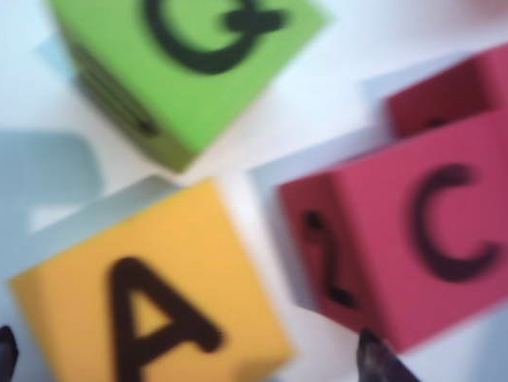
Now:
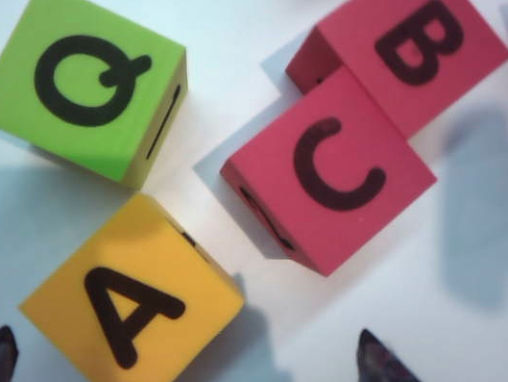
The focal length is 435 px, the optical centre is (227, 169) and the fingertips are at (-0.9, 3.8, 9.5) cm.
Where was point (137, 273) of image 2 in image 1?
[178, 281]
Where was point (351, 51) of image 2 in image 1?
out of view
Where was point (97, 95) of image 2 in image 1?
[208, 38]
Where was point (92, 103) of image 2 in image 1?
[200, 44]
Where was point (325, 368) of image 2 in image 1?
out of view
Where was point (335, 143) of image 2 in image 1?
[459, 197]
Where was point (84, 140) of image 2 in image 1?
[174, 87]
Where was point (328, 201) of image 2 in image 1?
[433, 264]
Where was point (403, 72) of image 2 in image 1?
out of view
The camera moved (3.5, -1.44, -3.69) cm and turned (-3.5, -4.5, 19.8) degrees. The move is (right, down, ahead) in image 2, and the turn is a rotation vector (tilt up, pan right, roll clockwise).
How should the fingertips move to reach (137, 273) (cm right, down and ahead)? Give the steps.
Same point in image 1: (178, 281)
Lens distortion: small
Without the rotation = (178, 281) rotated by (3.5, 4.5, -19.8) degrees = (248, 257)
Disparity in x = 248 − 137 = 111 px
Pixels from centre = 248 − 227 = 21 px
Depth = (focal length × move right − pixels from centre × move ahead) ÷ disparity = (435 × 3.5 − 21 × (-3.69)) ÷ 111 = (1522.5 − (-77.49)) ÷ 111 = 1599.99 ÷ 111 = 14.4 cm
Right of the camera = (x − centre x) × depth ÷ focal length = (137 − 227) × 14.4 ÷ 435 = -3.0 cm
Down from the camera = (y − centre y) × depth ÷ focal length = (273 − 169) × 14.4 ÷ 435 = 3.4 cm
Offset = (right, down, depth) − fingertips = (-3.0, 3.4, 14.4) − (-0.9, 3.8, 9.5) = (-2.1, -0.4, 4.9) cm
Would closing now pinch that exact spot? no
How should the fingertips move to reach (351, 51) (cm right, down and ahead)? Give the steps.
Same point in image 1: out of view, so can't triangulate
Depth ≈ 14.7 cm
Right of the camera = (x − centre x) × depth ÷ focal length = (351 − 227) × 14.7 ÷ 435 = 4.2 cm
Down from the camera = (y − centre y) × depth ÷ focal length = (51 − 169) × 14.7 ÷ 435 = -4.0 cm
Offset = (right, down, depth) − fingertips = (4.2, -4.0, 14.7) − (-0.9, 3.8, 9.5) = (5.1, -7.8, 5.2) cm
Would closing now pinch that exact spot? no
